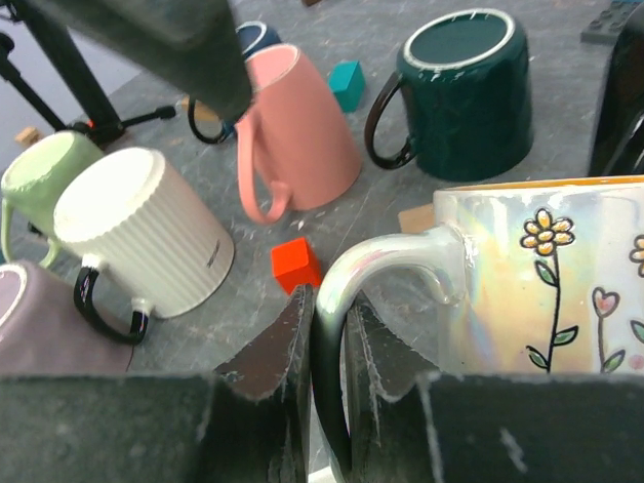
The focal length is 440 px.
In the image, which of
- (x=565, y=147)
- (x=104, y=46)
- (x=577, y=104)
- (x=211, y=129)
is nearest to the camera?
(x=104, y=46)

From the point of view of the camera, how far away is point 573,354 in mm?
104

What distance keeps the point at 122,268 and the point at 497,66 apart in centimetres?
26.4

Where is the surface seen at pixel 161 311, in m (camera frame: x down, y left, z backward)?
(0.051, 0.117, -0.327)

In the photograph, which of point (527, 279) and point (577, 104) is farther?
point (577, 104)

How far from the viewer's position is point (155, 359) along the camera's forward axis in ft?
1.023

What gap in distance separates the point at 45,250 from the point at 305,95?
1.088 feet

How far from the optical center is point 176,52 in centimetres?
12.5

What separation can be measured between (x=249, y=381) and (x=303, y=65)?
26.9 centimetres

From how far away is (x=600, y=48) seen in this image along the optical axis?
1.164 ft

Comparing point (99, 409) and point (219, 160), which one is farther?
point (219, 160)

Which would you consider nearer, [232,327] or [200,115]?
[232,327]

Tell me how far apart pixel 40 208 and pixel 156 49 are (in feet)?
1.025

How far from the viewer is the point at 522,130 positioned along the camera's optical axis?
0.966 ft

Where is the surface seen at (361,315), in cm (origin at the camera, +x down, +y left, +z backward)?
(1.8, -1.0, -11.0)

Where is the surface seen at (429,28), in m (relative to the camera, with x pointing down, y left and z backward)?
(-0.144, -0.073, -0.297)

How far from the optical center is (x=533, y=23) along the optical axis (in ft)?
1.351

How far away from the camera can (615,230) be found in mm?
95

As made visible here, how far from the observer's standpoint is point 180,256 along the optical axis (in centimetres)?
30.4

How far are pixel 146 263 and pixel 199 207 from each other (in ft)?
0.177

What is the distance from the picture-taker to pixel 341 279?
0.391ft

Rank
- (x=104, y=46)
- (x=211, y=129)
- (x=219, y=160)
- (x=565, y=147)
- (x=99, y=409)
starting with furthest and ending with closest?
(x=211, y=129) → (x=219, y=160) → (x=565, y=147) → (x=104, y=46) → (x=99, y=409)

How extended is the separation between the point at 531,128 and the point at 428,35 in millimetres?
97
